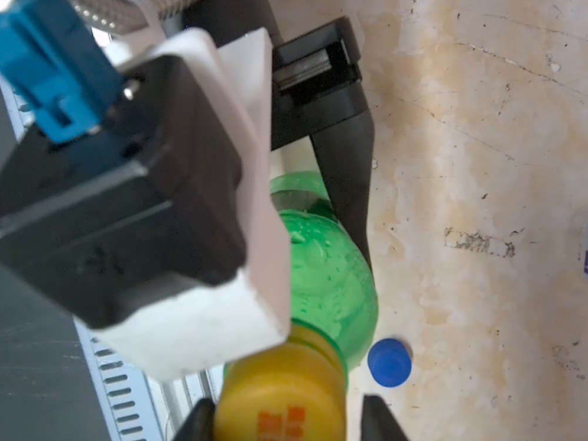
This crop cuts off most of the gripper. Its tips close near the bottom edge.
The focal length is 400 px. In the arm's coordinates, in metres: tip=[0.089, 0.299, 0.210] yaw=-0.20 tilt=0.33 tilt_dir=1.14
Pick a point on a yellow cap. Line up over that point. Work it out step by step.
Yellow cap: at (279, 435)
Spot straight below the gripper: (293, 427)
Gap right in the image ≈ -0.004 m
Gap up in the image ≈ 0.004 m
Image right, in the arm's axes = (cos(yaw), sin(yaw)) = (cos(-0.20), sin(-0.20)) = (0.980, -0.199)
Image up, in the arm's axes = (-sin(yaw), cos(yaw)) = (0.199, 0.980)
Move = gap right · image right + gap up · image up = -0.004 · (0.980, -0.199) + 0.004 · (0.199, 0.980) = (-0.003, 0.005) m
Goal = tip + move = (0.089, 0.299) + (-0.003, 0.005) = (0.086, 0.304) m
Length of the move = √((-0.003)² + 0.005²) = 0.006 m
Lined up to begin with (within 0.02 m)? 0.006 < 0.02, so yes
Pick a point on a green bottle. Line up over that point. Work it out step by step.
Green bottle: at (327, 282)
Spot straight below the gripper: (293, 427)
Gap right in the image ≈ 0.013 m
Gap up in the image ≈ 0.023 m
Image right, in the arm's axes = (cos(yaw), sin(yaw)) = (cos(-0.20), sin(-0.20)) = (0.980, -0.199)
Image up, in the arm's axes = (-sin(yaw), cos(yaw)) = (0.199, 0.980)
Move = gap right · image right + gap up · image up = 0.013 · (0.980, -0.199) + 0.023 · (0.199, 0.980) = (0.017, 0.020) m
Goal = tip + move = (0.089, 0.299) + (0.017, 0.020) = (0.106, 0.319) m
Length of the move = √(0.017² + 0.020²) = 0.026 m
Lined up to begin with (within 0.02 m)? 0.026 ≥ 0.02, so no
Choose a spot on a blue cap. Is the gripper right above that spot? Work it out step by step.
Blue cap: at (389, 362)
Spot straight below the gripper: (293, 427)
Gap right in the image ≈ 0.090 m
Gap up in the image ≈ -0.094 m (as if seen from straight overhead; perspective puts the point's pixel above the landing spot)
Image right, in the arm's axes = (cos(yaw), sin(yaw)) = (cos(-0.20), sin(-0.20)) = (0.980, -0.199)
Image up, in the arm's axes = (-sin(yaw), cos(yaw)) = (0.199, 0.980)
Move = gap right · image right + gap up · image up = 0.090 · (0.980, -0.199) + (-0.094) · (0.199, 0.980) = (0.069, -0.110) m
Goal = tip + move = (0.089, 0.299) + (0.069, -0.110) = (0.158, 0.189) m
Length of the move = √(0.069² + (-0.110)²) = 0.130 m
Lined up (within 0.02 m)? 0.130 ≥ 0.02, so no
